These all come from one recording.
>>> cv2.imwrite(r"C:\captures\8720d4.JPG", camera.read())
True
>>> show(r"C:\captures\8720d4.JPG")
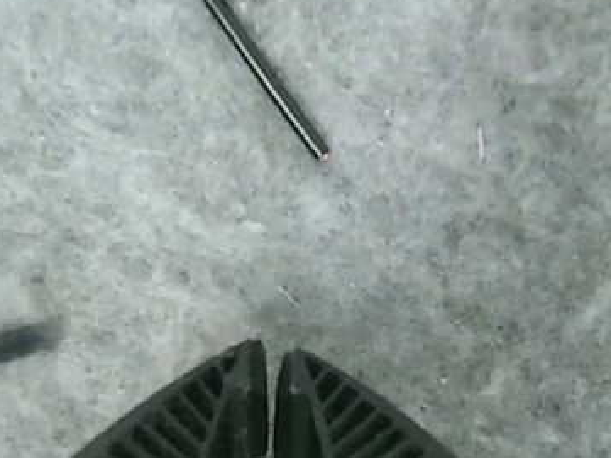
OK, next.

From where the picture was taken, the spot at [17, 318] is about 13 cm away.
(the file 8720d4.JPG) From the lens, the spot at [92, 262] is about 14 cm away.
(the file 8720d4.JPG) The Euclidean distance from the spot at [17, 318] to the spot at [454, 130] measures 9 cm.
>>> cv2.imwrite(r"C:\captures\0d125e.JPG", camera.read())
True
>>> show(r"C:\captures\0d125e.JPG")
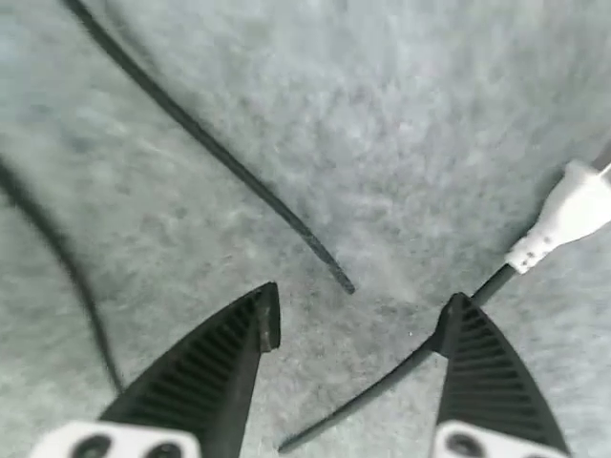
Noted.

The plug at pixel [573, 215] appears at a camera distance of 16 cm.
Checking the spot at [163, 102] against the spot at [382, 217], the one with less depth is the spot at [163, 102].
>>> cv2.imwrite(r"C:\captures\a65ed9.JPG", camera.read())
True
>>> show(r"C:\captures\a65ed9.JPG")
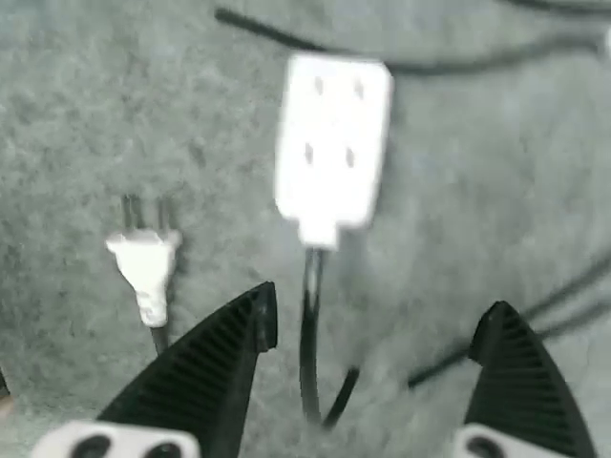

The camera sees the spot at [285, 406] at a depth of 21 cm.
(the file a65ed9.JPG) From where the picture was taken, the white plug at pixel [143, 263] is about 16 cm away.
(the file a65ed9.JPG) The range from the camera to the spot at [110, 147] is 15 cm.
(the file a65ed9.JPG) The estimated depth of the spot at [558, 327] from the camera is 19 cm.
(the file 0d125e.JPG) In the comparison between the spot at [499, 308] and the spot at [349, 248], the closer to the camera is the spot at [349, 248].
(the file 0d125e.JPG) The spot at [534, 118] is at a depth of 14 cm.
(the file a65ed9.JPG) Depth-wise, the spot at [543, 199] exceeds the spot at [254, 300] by 4 cm.
